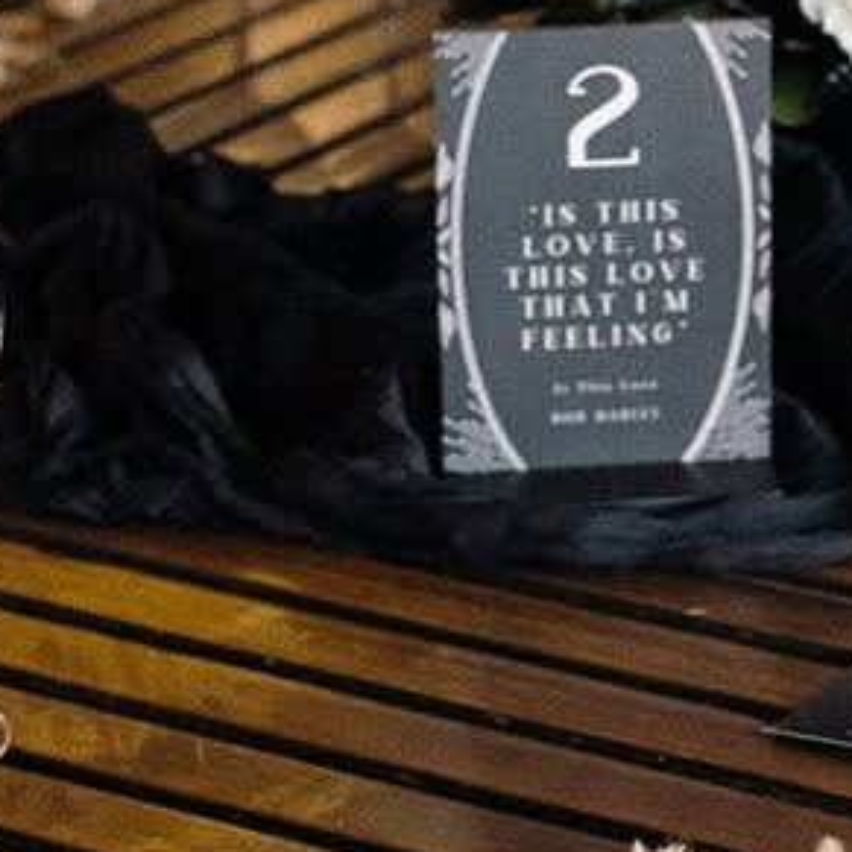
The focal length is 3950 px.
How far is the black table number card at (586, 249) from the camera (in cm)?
146.2
